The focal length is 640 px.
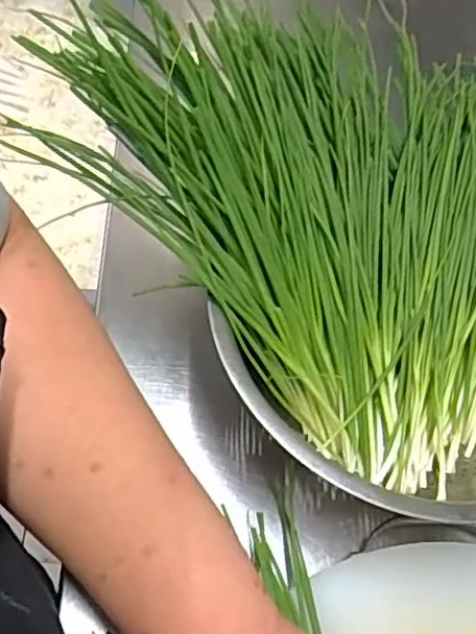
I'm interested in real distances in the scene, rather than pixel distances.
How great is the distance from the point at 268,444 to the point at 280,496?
3.5 cm

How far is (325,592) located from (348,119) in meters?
0.296

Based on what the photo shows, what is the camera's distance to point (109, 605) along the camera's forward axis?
0.289 meters

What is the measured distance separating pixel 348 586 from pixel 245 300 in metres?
0.176

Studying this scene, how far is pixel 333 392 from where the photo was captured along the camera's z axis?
0.401 meters

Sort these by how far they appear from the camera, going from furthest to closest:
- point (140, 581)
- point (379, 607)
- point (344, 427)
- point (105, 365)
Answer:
point (344, 427), point (379, 607), point (105, 365), point (140, 581)

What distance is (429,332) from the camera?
1.354ft

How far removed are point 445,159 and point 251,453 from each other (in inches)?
9.44

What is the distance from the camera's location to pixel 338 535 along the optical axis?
0.397m

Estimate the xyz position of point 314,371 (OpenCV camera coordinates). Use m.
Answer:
(0.047, 0.035, 0.398)

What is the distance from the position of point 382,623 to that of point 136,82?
1.073 feet

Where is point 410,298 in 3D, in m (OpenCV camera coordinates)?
(0.110, -0.011, 0.418)

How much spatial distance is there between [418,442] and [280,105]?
0.230 m

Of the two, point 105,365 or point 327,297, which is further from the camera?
point 327,297

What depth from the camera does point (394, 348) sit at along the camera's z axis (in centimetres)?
40.8

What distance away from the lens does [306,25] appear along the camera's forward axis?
436mm

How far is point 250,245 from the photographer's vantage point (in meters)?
0.386

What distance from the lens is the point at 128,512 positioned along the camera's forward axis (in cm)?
28.8

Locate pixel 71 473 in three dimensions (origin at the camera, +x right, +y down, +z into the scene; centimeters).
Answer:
(-7.6, 7.2, 28.6)

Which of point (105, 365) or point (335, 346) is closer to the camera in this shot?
point (105, 365)

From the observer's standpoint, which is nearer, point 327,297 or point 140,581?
point 140,581

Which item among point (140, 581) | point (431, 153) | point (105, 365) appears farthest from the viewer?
point (431, 153)

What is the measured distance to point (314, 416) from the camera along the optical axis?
1.298ft
